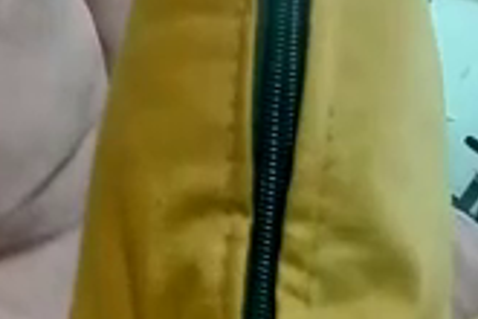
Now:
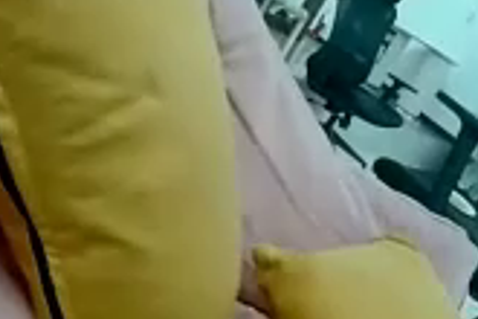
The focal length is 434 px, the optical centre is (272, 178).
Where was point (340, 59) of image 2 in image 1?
hidden
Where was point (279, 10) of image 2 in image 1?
hidden
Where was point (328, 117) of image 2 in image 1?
hidden
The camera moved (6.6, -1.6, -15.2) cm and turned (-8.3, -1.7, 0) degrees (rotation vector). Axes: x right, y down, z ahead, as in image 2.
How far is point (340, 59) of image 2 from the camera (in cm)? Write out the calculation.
In image 1: hidden, so can't triangulate
Depth ≈ 229.6 cm
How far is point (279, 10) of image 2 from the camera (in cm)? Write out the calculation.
In image 1: hidden, so can't triangulate
Depth ≈ 205.4 cm
